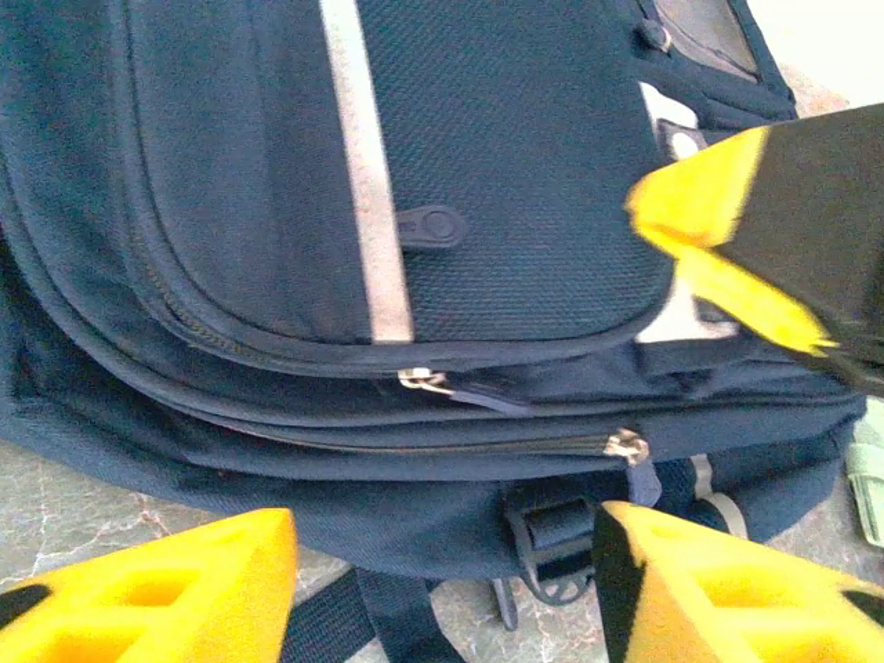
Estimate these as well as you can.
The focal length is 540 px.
If a robot misplaced the strap near (366, 604) onto the black plastic buckle near (554, 525)'s location, which direction in the image fixes it, left or right?
left

From the camera's perspective, is 'to the left of the strap near (366, 604)' a wrong description of where the black plastic buckle near (554, 525) is?
yes

